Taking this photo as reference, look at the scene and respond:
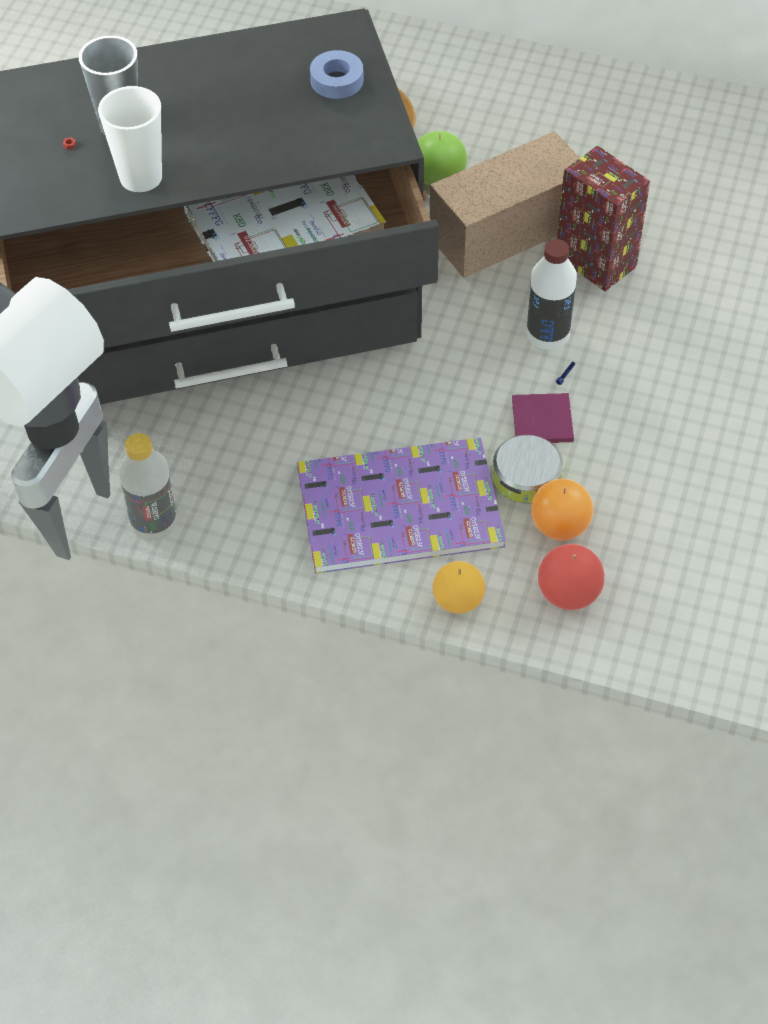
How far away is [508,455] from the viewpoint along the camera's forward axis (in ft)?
7.10

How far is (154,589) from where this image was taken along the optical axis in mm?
2828

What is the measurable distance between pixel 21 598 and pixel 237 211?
3.098 feet

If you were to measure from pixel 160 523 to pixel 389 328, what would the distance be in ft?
1.31

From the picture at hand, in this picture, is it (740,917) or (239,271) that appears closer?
(239,271)

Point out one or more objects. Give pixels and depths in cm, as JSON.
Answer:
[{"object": "box", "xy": [501, 204], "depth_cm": 231.9}]

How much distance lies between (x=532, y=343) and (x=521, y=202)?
186 millimetres

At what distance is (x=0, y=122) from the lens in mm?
2099

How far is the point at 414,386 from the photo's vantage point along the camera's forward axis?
227.3cm

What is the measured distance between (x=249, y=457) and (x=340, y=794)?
64.2 cm

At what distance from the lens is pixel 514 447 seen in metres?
2.17

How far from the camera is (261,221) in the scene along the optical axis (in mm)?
2113

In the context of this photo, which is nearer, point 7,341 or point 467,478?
point 7,341

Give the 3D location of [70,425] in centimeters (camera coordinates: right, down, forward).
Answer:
(-32.2, -8.9, 183.1)

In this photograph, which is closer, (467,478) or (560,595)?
(560,595)

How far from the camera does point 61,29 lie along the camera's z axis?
267.4 cm

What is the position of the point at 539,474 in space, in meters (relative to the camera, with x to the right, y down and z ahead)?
(0.188, -0.045, 2.148)

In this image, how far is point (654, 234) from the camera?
7.947ft
